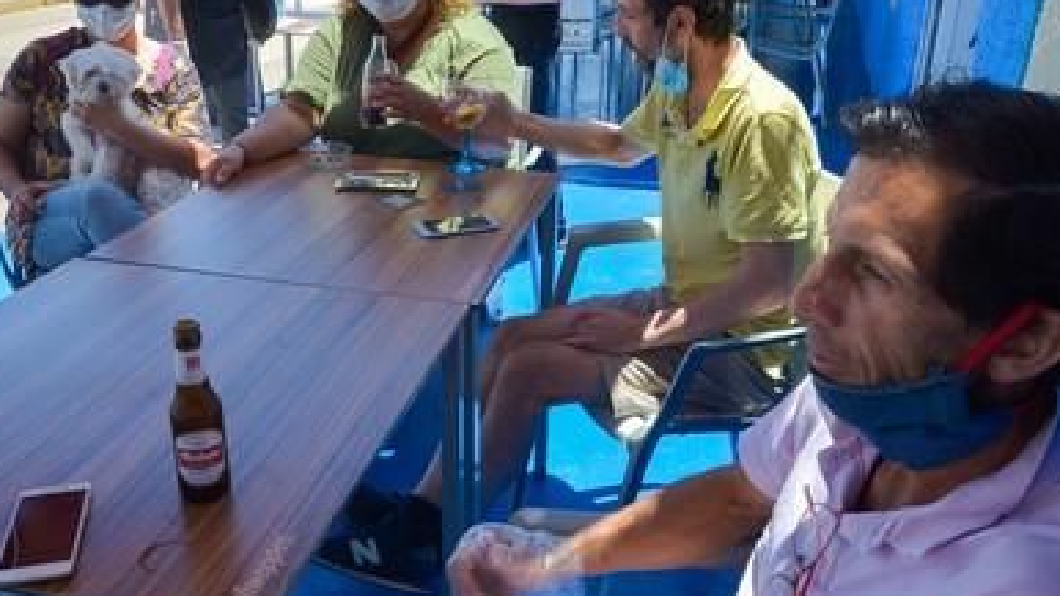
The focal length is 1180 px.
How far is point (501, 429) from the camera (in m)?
2.02
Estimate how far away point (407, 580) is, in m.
1.96
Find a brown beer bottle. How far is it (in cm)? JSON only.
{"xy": [196, 421], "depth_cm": 129.7}
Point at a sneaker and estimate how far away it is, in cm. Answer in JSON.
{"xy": [385, 550], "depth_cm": 195.0}
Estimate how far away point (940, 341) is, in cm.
99.6
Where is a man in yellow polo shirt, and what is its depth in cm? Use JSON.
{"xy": [701, 243], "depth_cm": 197.2}
